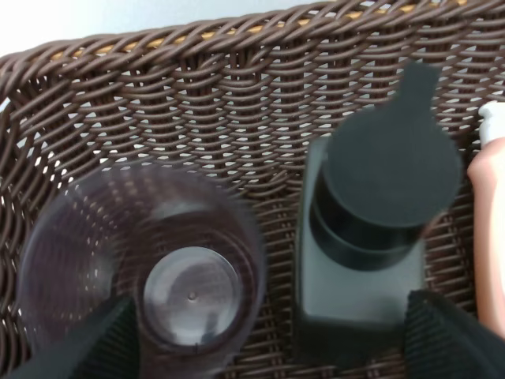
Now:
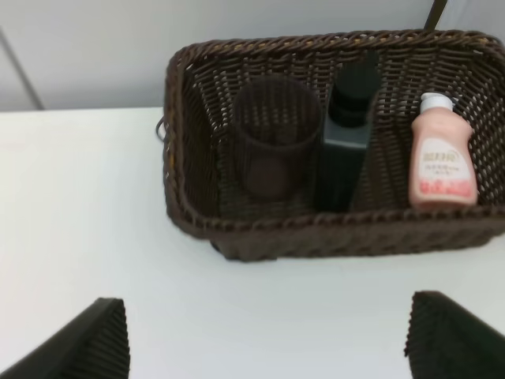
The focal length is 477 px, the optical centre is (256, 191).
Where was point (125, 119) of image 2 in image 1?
out of view
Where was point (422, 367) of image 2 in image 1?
on the gripper
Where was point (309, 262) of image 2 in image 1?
out of view
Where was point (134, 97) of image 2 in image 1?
out of view
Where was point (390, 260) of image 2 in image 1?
out of view
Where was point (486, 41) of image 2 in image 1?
out of view
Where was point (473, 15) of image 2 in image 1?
out of view
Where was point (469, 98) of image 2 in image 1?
out of view
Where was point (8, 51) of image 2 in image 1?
out of view
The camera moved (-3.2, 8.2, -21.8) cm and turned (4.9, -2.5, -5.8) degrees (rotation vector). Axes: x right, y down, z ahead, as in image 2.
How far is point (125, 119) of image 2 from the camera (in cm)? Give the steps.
Same point in image 1: out of view, so can't triangulate
Depth ≈ 49.0 cm
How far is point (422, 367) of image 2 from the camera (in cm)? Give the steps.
Same point in image 1: it moves with the camera, so can't triangulate
Depth ≈ 11.4 cm
